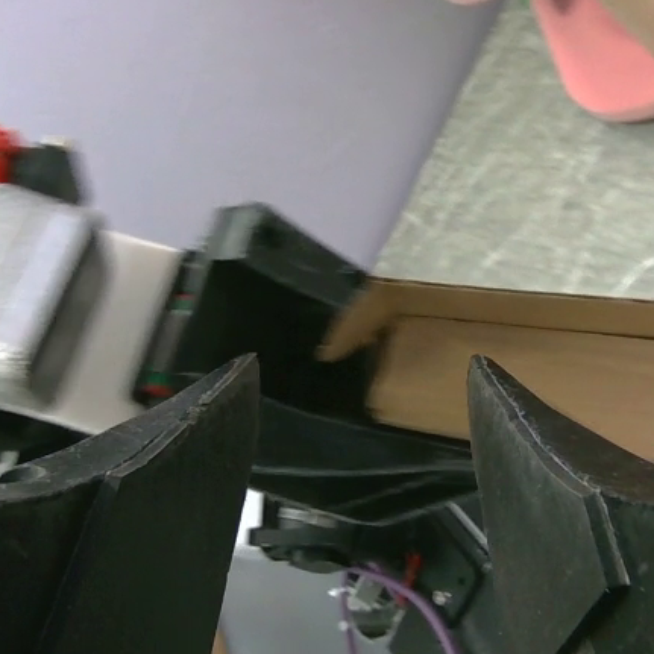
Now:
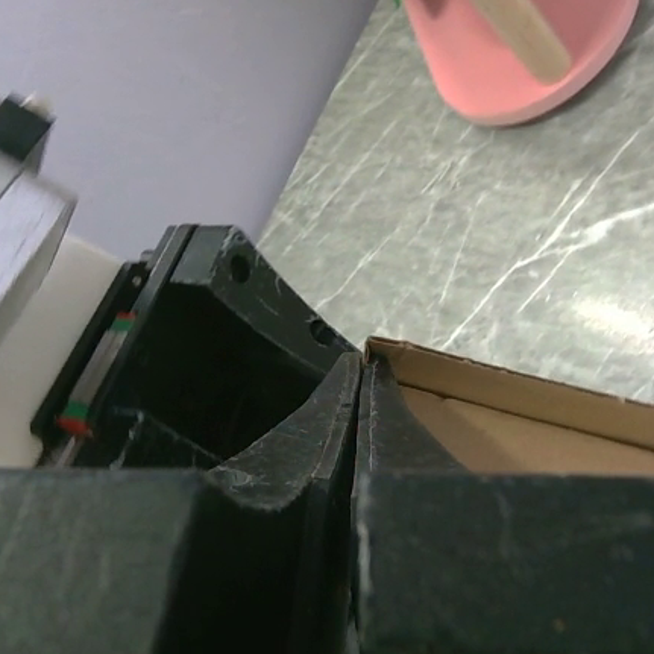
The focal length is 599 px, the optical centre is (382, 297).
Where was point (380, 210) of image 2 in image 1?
[506, 209]
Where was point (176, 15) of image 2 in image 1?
[315, 32]
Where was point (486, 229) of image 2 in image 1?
[614, 228]
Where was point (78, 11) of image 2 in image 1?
[230, 36]
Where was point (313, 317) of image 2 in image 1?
moved
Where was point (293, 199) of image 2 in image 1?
[422, 200]
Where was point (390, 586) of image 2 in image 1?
on the gripper
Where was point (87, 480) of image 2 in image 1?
on the gripper
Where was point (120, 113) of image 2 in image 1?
[265, 125]
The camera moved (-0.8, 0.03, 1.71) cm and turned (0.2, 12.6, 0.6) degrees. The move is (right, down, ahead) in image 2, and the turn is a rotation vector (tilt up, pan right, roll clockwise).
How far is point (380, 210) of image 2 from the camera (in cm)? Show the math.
In image 1: (506, 209)
Lens distortion: small
Corrected for the turn = (506, 209) rotated by (-0.2, -12.6, -0.6) degrees = (372, 212)
Disparity in x = 372 - 380 = -8 px, too small to triangulate
Estimated depth ≈ 57.1 cm
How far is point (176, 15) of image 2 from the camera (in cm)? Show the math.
In image 1: (315, 32)
Lens distortion: small
Corrected for the turn = (315, 32) rotated by (-0.2, -12.6, -0.6) degrees = (173, 22)
Disparity in y = 22 - 15 = 7 px, too small to triangulate
Estimated depth ≈ 59.5 cm
